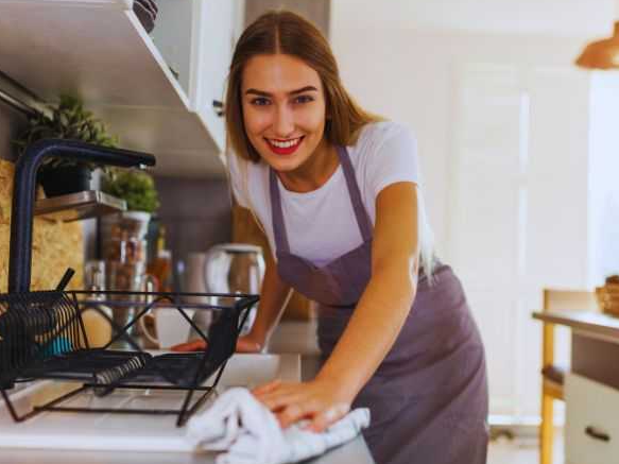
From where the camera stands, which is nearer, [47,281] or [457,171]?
[47,281]

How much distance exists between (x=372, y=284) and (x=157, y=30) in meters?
0.82

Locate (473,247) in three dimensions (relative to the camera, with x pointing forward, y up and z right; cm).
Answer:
(430, -10, 102)

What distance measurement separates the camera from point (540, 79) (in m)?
4.38

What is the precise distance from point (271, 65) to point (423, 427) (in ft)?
2.24

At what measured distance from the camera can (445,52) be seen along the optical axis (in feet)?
14.2

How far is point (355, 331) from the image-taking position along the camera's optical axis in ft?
2.34

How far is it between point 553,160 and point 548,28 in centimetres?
82

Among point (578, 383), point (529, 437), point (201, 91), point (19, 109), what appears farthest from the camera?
point (529, 437)

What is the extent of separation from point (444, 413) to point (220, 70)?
39.7 inches

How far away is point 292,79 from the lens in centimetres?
104

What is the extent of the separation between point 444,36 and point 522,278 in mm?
1589

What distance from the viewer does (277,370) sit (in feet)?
3.78

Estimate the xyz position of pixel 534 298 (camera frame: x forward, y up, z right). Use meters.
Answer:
(4.28, -0.41, 1.39)

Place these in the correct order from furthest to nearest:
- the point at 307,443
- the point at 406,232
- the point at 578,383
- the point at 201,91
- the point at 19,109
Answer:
the point at 578,383
the point at 201,91
the point at 19,109
the point at 406,232
the point at 307,443

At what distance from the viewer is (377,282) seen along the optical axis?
31.7 inches

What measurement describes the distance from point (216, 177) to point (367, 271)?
142cm

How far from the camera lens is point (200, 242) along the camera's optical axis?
2.62 m

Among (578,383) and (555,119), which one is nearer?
(578,383)

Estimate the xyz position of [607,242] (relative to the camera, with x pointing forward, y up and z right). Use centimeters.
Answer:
(449, -7, 194)

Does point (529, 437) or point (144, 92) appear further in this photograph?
point (529, 437)

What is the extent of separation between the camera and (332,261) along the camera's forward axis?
4.17 feet

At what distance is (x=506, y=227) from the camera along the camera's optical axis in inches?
169
